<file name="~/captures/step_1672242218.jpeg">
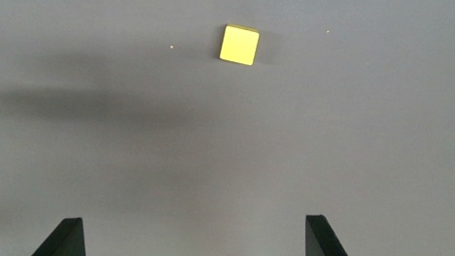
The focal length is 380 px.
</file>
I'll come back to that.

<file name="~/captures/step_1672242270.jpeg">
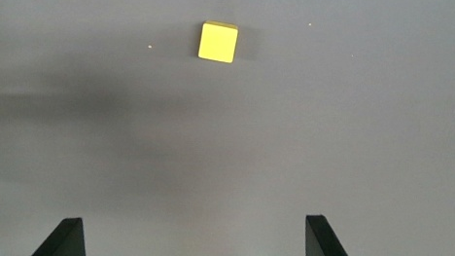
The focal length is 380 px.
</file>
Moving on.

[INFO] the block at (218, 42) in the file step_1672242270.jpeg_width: 5.2 centimetres
